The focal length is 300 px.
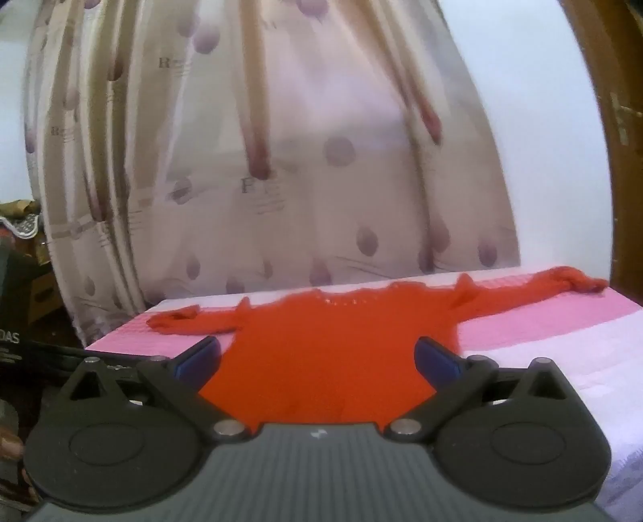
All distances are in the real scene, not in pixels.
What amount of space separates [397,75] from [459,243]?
0.41m

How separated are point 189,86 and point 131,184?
33.1cm

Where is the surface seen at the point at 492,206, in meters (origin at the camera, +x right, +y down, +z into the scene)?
(0.379, -0.166, 0.582)

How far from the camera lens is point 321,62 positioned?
1.921ft

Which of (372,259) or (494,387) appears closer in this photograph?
(494,387)

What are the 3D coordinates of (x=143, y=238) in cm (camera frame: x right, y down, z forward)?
(-54.2, -12.4, 77.2)

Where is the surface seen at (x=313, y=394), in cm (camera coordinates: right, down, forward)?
(-1.2, 12.6, 31.0)

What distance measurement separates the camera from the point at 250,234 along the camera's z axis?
0.73 m

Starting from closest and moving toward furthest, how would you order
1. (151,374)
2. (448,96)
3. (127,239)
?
(151,374) → (448,96) → (127,239)

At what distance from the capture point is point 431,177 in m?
0.61

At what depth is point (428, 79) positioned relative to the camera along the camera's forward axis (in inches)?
19.44

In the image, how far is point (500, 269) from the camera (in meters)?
0.60

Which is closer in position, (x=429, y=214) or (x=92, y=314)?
(x=429, y=214)

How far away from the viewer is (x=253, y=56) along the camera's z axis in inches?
22.72

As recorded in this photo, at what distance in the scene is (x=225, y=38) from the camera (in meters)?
0.58

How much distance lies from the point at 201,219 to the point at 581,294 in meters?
0.88

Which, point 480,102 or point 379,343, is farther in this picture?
point 480,102

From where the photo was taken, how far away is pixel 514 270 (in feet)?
1.92

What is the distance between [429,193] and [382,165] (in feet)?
0.40

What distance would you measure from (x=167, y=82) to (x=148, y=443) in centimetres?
94.6

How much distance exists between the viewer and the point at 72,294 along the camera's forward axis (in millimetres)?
869

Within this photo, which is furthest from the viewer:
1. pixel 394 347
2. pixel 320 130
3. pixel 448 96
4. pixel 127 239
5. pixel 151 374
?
pixel 127 239

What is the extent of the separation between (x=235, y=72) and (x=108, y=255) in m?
0.67
